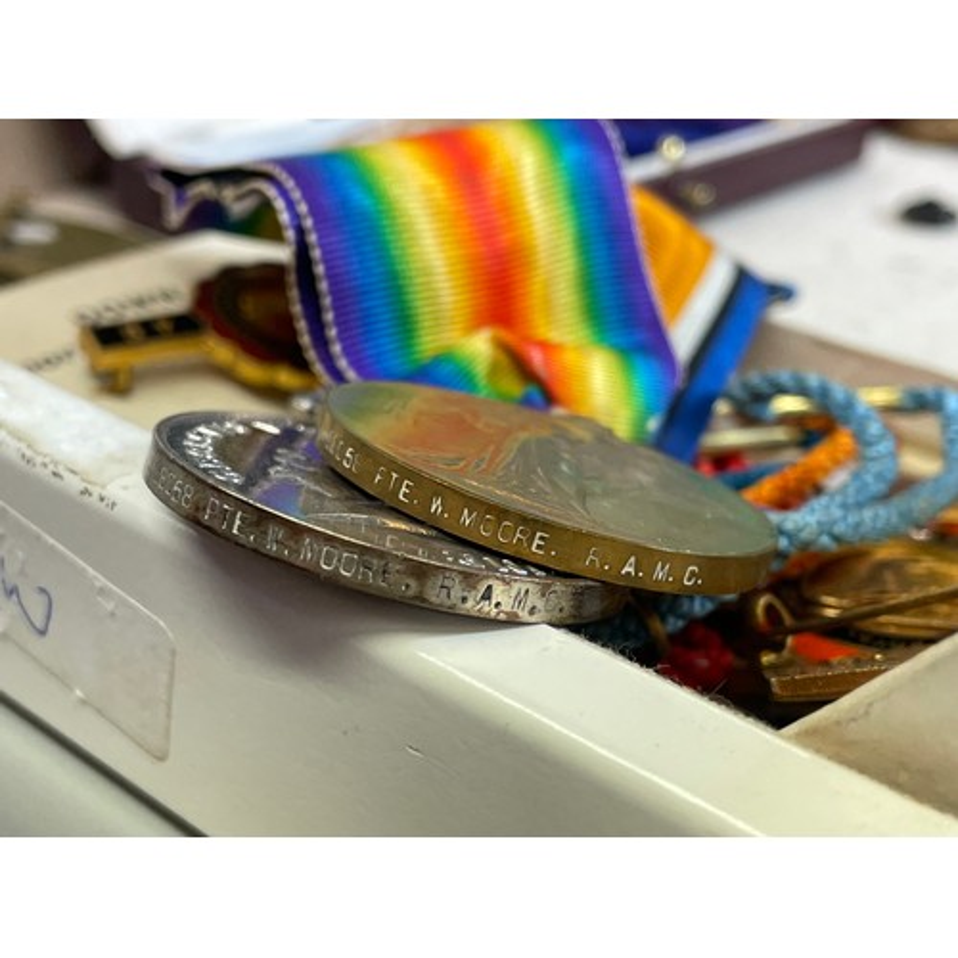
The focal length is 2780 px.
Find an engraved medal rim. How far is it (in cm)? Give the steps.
Position in the image: (324, 537)
Edge pixels: (148, 456), (604, 617)
Span in the image = √((604 − 148)² + (617 − 456)²) = 484 px
Real span ≈ 3.5 cm
Depth = focal length × real span / span in the image = 2780 × 3.5 / 484 = 20.1 cm
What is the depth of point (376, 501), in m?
0.205
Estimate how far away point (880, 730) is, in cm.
19.7
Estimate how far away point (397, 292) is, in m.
0.258
